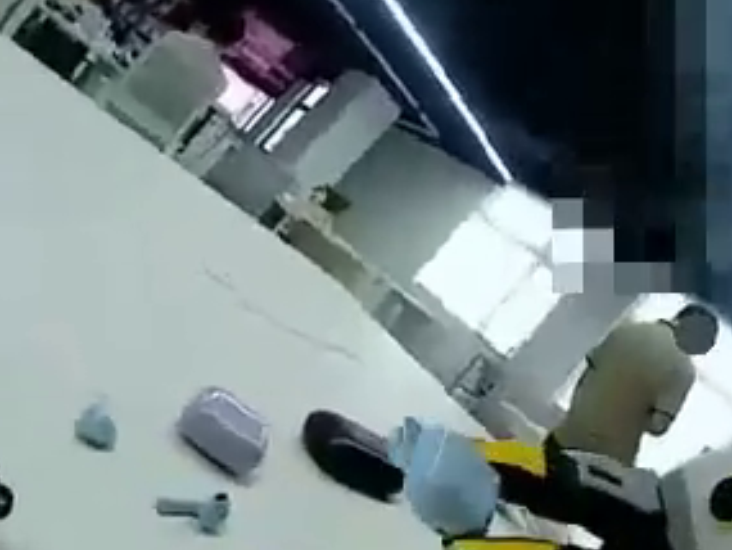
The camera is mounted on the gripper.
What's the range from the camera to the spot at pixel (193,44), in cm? Roughly 230.1cm from the viewpoint.
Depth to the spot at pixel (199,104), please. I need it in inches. Depth: 96.3in.
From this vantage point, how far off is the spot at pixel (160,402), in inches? Around 10.8in.
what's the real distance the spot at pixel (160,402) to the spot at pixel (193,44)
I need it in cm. About 244.0cm apart.
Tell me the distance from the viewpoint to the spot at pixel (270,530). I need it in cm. Approximately 24.1cm.
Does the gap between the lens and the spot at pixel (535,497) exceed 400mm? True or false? false
